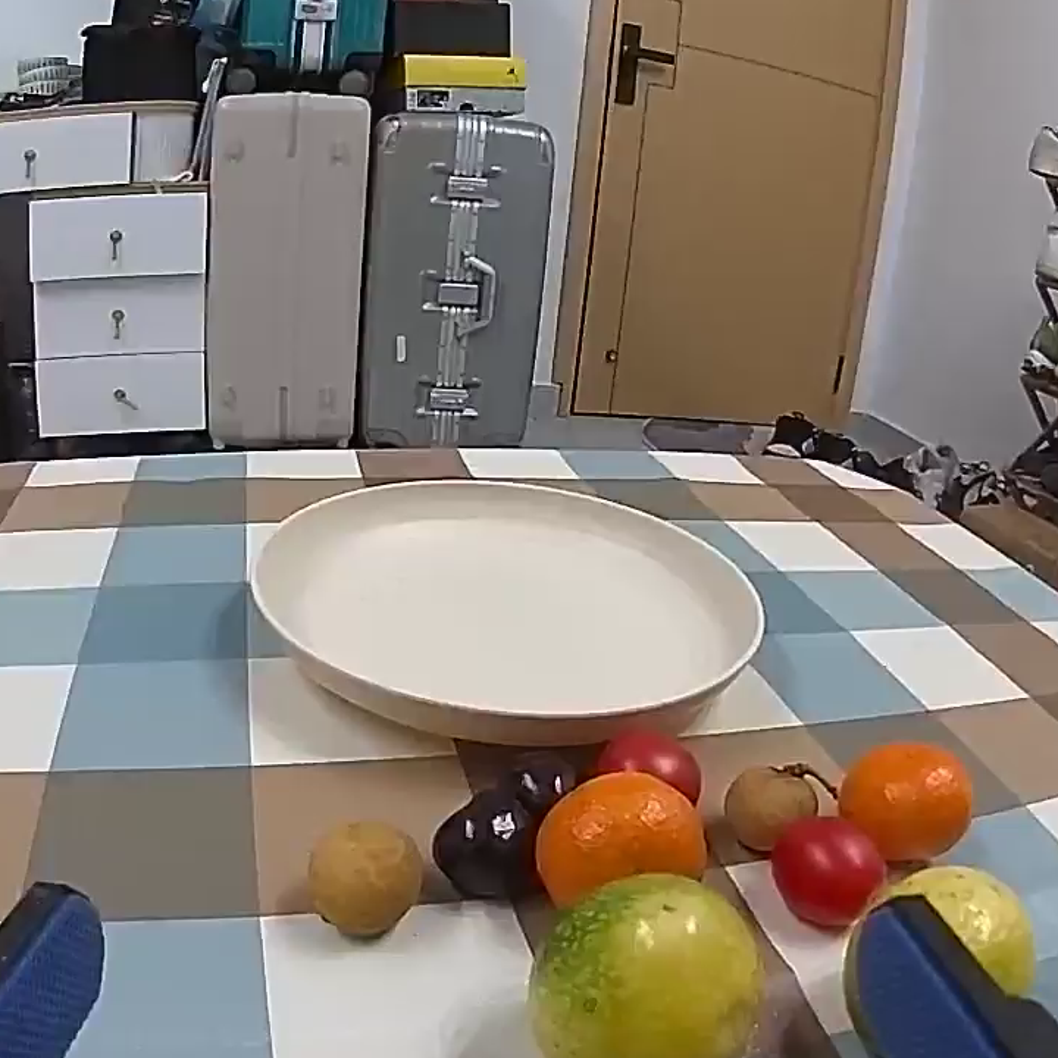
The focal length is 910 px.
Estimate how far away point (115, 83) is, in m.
1.735
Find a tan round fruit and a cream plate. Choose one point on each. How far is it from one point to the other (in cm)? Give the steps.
Tan round fruit: at (366, 867), depth ≈ 26.9 cm
Cream plate: at (465, 609), depth ≈ 47.6 cm
Offset in the image plane ≈ 8.9 cm
Depth offset = 47.6 − 26.9 = 20.7 cm
Total distance = √(offset in the image plane² + depth offset²) = √(8.9² + 20.7²) = 22.5 cm
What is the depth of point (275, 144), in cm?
176.9
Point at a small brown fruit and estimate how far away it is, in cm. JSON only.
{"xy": [766, 801], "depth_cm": 31.9}
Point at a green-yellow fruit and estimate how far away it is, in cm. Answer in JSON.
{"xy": [644, 994], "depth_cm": 20.0}
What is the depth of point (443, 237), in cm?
192.1
